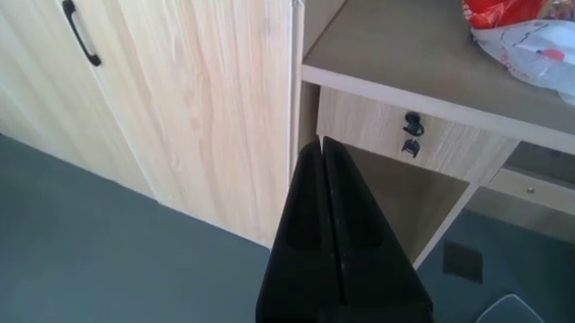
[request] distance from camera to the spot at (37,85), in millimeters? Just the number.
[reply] 954
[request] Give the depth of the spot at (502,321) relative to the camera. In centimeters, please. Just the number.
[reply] 97.8
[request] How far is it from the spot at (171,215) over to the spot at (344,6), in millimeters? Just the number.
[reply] 969
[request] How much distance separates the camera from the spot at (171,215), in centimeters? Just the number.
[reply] 124.1
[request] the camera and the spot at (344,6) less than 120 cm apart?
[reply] yes
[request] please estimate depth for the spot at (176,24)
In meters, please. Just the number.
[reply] 0.522
